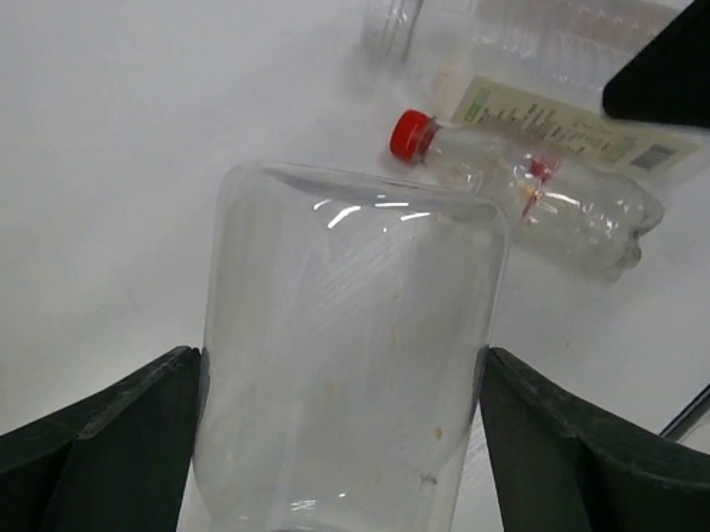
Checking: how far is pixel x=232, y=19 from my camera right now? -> 377 millimeters, roughly.
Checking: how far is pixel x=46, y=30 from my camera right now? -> 358 millimeters, roughly.
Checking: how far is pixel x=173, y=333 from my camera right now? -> 316 millimeters, roughly.
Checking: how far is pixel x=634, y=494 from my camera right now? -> 65 millimeters, roughly.
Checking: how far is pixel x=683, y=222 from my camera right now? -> 379 millimeters, roughly.
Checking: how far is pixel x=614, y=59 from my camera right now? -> 313 millimeters, roughly.
